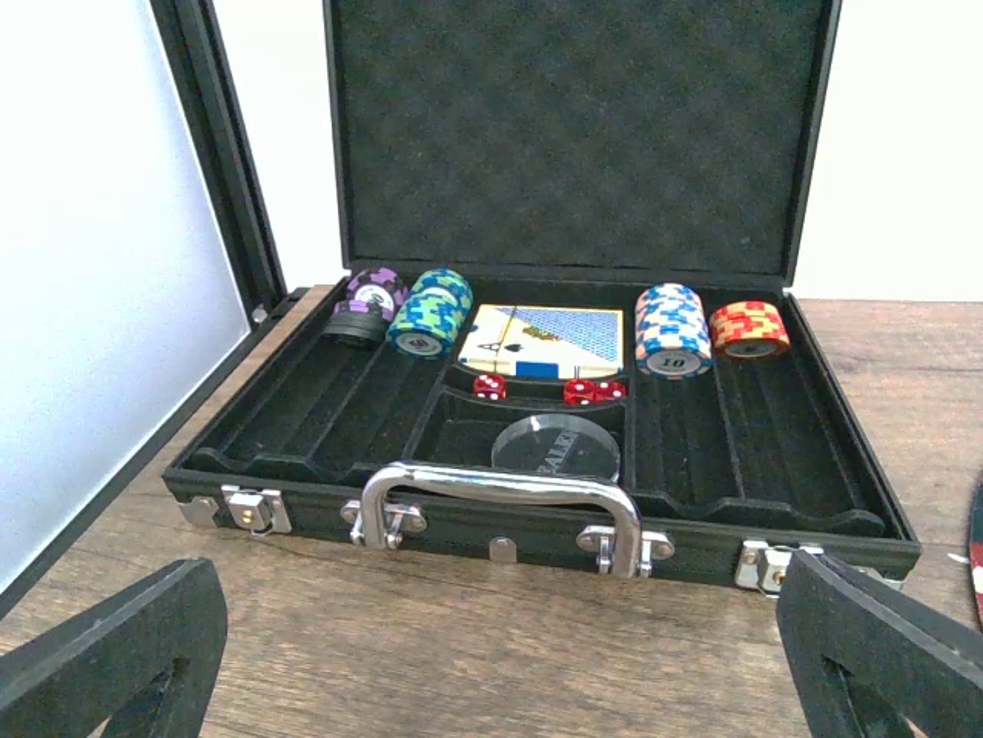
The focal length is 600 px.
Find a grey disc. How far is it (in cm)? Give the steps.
Pixel: (550, 442)
Edge pixels: (498, 437), (620, 450)
Size in pixels = √((620 − 498)² + (450 − 437)²) = 123 px
Actual size ≈ 5.8 cm
Distance from the camera = focal length × actual size ÷ size in pixels = 600 × 5.8 ÷ 123 = 28.3 cm
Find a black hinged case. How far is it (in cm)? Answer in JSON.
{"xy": [569, 152], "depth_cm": 37.7}
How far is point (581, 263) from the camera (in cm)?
40.1
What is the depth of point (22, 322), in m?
0.317
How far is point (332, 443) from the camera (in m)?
0.296
